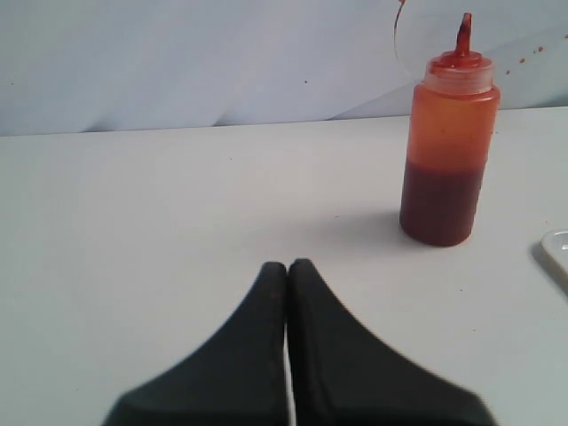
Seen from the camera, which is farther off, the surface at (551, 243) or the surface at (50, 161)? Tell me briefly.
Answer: The surface at (50, 161), it's more distant.
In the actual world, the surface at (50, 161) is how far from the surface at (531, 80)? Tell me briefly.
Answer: I get 0.755 m.
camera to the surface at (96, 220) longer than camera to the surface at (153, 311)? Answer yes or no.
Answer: yes
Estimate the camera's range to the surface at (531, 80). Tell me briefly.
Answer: It's about 0.721 m away.
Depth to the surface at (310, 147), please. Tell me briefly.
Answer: Depth: 0.635 m.
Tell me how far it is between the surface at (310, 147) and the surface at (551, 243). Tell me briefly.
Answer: roughly 0.326 m
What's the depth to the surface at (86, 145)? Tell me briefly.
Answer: Estimated at 0.669 m.
